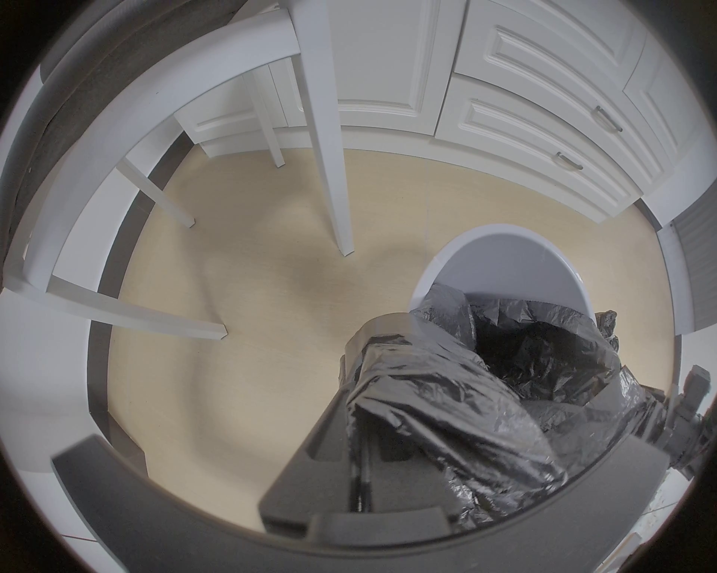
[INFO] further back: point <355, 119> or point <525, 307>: Point <355, 119>
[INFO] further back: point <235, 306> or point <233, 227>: Point <233, 227>
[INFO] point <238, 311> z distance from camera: 38.5 cm
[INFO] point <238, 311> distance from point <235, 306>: 1.4 cm
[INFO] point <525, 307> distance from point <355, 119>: 55.2 cm
